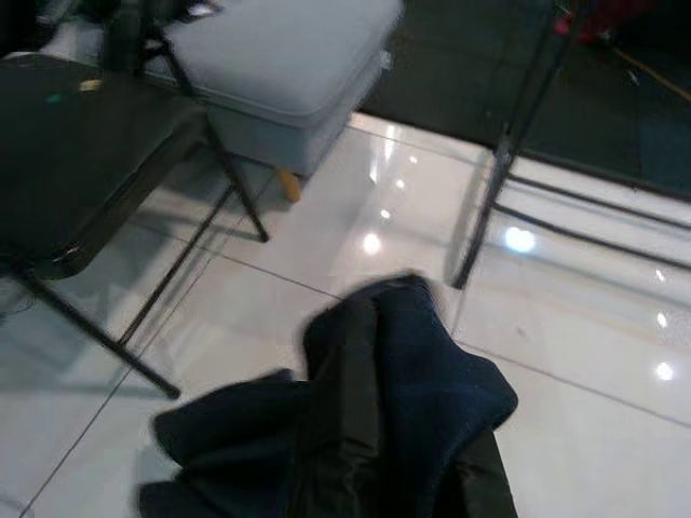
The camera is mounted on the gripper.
Can you tell if the dark blue garment @ (410, 378) is more than 6 inches away from the camera?
(a) Yes
(b) No
-> b
Check if point (313, 65) is closer to camera than point (599, 270).
(a) Yes
(b) No
-> a
quick check: point (610, 214) or point (208, 105) closer to cam?
(a) point (208, 105)
(b) point (610, 214)
-> a
